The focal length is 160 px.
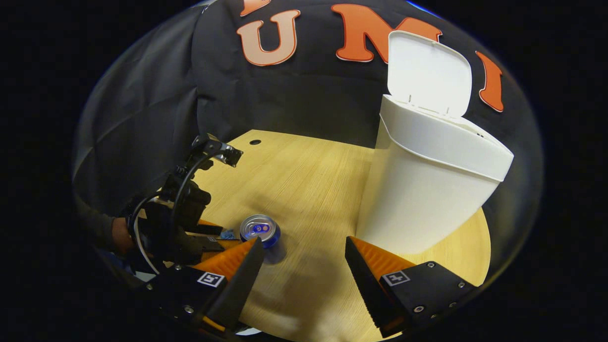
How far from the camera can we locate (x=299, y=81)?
0.507 meters

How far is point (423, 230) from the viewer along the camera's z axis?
0.572 feet

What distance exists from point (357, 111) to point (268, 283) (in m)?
0.618

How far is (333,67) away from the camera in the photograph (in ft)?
1.377

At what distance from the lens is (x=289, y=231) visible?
307 mm

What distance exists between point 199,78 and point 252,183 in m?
0.712

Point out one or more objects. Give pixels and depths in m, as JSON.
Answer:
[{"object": "garbage bin", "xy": [430, 173], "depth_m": 0.121}]

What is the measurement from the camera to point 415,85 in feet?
0.645

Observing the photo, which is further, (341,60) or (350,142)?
(350,142)

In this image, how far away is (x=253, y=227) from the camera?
0.210 m

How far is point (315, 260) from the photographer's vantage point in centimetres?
24.9

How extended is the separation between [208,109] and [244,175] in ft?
1.759

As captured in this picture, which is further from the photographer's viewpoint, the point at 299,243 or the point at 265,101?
the point at 265,101

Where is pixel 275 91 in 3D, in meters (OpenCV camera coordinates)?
(-0.116, -0.376, 0.577)

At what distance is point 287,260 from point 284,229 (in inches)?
3.17

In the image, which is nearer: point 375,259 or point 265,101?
point 375,259

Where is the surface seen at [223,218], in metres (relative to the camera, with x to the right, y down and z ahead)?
(-0.192, 0.128, 0.330)

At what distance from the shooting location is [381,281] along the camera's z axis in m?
0.061
